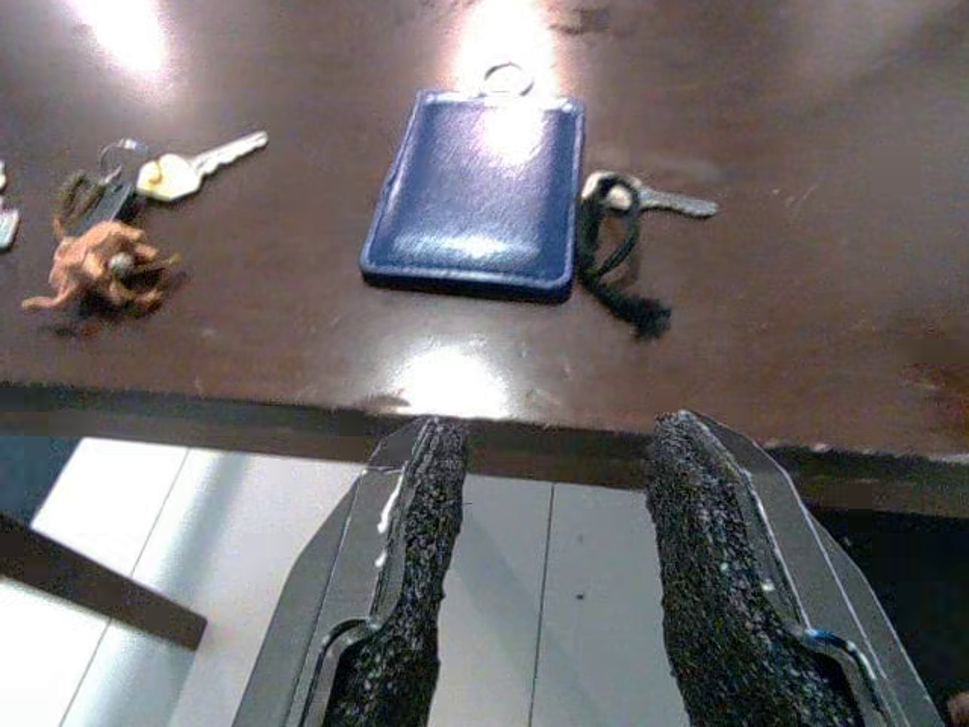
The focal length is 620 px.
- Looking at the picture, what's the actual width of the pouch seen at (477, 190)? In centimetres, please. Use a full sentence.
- The breadth of the pouch seen at (477, 190) is about 7 cm.
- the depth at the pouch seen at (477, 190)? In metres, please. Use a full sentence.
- The distance between the lens and the pouch seen at (477, 190) is 0.22 m.
